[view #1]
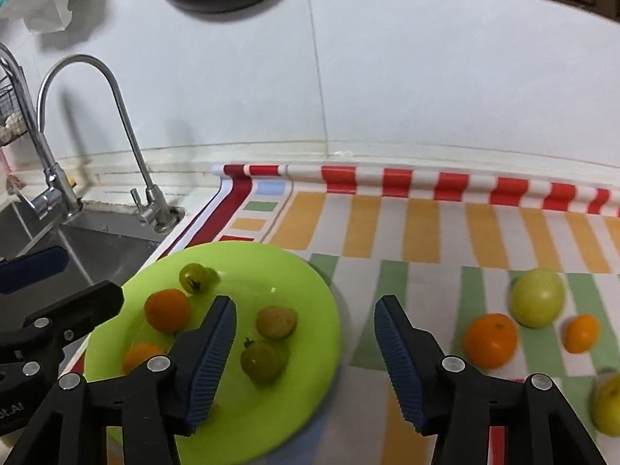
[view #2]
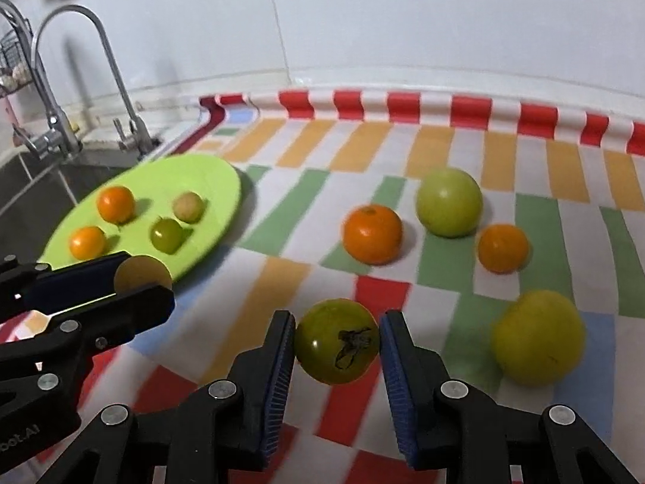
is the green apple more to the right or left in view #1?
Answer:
Right.
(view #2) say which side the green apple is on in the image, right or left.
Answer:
Right.
